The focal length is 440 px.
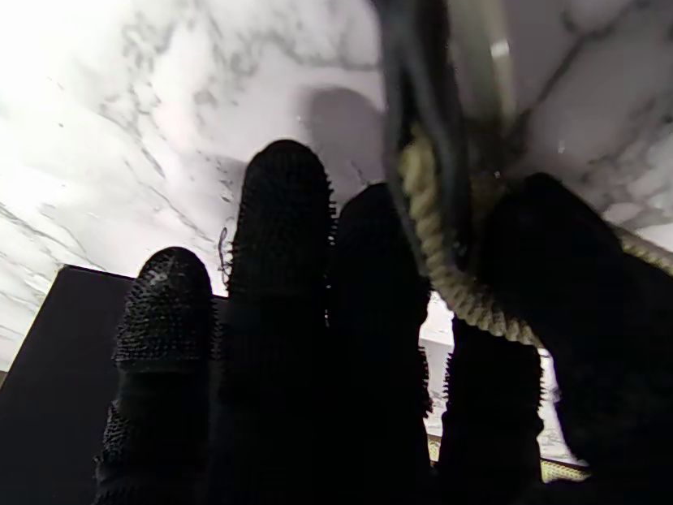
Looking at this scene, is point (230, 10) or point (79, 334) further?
point (79, 334)

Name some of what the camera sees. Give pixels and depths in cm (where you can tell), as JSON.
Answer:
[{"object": "khaki belt", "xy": [449, 283]}, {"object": "black box", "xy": [23, 426], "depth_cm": 15.8}, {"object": "marble counter", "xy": [48, 93], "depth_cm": 10.4}]

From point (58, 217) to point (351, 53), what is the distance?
12.3 cm

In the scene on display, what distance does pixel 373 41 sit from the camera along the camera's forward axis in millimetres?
78

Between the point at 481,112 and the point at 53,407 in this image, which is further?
the point at 53,407

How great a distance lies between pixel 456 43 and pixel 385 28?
1.2 centimetres

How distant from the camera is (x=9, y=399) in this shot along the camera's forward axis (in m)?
0.161

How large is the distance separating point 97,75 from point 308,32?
4.9 centimetres

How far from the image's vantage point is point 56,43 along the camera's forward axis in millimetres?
92

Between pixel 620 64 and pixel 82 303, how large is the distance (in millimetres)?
191

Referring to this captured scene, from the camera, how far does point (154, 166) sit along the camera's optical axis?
12.0cm

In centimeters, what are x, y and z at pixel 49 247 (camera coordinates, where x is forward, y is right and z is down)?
(17.6, -11.1, -0.2)

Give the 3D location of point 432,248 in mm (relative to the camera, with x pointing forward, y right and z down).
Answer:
(84, 18, -1)

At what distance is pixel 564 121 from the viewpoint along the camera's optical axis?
8.4cm

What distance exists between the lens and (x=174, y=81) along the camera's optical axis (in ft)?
0.309

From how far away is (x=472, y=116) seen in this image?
8.7cm

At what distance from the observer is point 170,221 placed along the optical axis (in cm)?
14.3

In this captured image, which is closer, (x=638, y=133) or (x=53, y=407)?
(x=638, y=133)
